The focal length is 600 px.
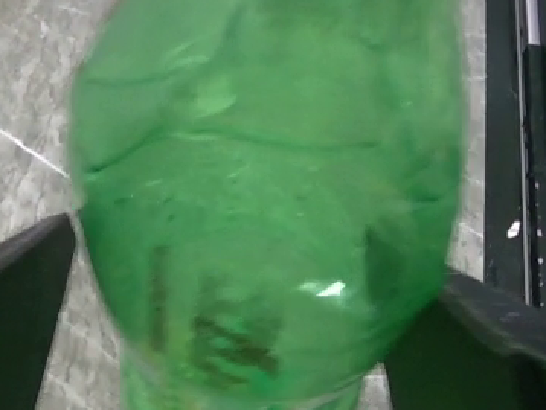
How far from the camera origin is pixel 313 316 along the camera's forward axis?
0.266 feet

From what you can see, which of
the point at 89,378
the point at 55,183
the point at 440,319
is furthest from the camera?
the point at 55,183

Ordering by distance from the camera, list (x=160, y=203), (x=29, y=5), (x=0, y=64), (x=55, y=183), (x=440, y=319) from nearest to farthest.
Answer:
(x=160, y=203) < (x=440, y=319) < (x=55, y=183) < (x=0, y=64) < (x=29, y=5)

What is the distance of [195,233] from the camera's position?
0.08 metres

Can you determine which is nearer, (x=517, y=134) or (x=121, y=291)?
(x=121, y=291)

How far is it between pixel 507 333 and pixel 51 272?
0.10m

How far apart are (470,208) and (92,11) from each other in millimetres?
332

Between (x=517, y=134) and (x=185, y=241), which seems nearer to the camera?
(x=185, y=241)

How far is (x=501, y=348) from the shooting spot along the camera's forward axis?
78mm

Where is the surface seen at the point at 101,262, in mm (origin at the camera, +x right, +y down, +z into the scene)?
(-25, 9, 88)

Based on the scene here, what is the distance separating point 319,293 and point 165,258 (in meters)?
0.02

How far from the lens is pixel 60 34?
462mm

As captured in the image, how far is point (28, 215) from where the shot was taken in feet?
1.28

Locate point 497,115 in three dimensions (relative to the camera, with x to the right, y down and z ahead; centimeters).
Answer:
(17.2, -7.0, 46.4)

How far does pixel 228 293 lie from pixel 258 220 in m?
0.01

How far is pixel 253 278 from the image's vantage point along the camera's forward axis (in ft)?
0.26

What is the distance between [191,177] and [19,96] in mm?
408

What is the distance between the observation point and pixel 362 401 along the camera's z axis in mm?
357

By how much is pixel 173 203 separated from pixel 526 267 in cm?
38.3

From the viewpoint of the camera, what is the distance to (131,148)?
0.07 metres

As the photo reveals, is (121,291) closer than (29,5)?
Yes

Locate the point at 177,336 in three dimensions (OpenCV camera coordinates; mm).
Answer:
(-14, 19, 87)

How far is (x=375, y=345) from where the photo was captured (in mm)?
90
